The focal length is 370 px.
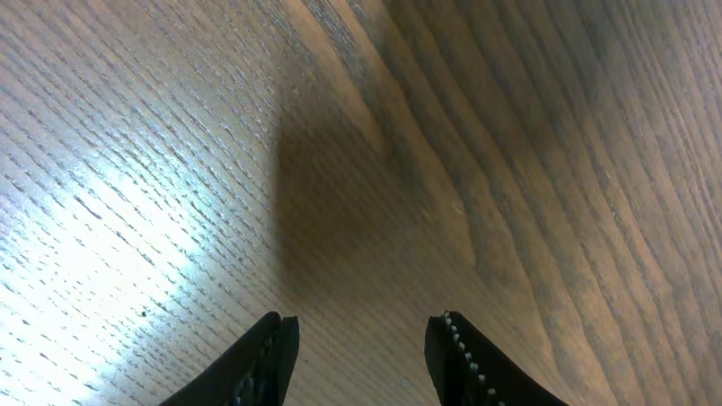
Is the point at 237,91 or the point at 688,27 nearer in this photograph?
the point at 237,91

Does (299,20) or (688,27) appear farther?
(688,27)

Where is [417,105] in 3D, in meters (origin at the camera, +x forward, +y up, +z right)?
(0.127, 0.034, 0.019)

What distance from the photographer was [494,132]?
0.136 m

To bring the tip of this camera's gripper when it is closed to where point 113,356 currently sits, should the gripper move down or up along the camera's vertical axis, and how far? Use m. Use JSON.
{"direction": "down", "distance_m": 0.019}

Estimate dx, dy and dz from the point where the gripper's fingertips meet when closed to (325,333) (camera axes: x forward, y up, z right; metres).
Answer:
(0.046, -0.016, -0.014)

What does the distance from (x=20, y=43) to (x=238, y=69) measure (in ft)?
0.182

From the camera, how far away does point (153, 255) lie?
0.392ft

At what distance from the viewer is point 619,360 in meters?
0.185

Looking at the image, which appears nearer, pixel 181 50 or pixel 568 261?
pixel 181 50

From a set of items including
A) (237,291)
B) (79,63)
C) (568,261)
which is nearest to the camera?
(79,63)

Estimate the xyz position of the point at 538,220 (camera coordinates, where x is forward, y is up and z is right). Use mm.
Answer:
(151, -7, 72)

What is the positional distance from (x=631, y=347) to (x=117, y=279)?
0.758ft

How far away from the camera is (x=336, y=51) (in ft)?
0.381

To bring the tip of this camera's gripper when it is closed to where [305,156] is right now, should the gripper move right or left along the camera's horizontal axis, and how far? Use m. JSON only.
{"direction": "left", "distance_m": 0.019}

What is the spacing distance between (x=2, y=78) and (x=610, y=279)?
0.768 feet

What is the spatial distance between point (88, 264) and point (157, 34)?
0.074 m

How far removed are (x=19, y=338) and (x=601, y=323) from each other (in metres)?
0.233

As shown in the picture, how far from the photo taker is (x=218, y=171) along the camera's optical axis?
117 mm

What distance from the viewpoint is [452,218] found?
141mm

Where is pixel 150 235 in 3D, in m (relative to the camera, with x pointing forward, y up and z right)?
(0.118, -0.010, -0.069)

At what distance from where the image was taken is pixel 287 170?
0.122 meters

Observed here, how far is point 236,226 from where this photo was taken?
0.404 feet

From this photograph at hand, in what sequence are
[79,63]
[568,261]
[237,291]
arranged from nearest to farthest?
1. [79,63]
2. [237,291]
3. [568,261]

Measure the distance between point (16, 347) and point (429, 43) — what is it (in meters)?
0.167

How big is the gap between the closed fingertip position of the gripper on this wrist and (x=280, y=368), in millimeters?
23

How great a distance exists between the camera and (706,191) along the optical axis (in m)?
0.168
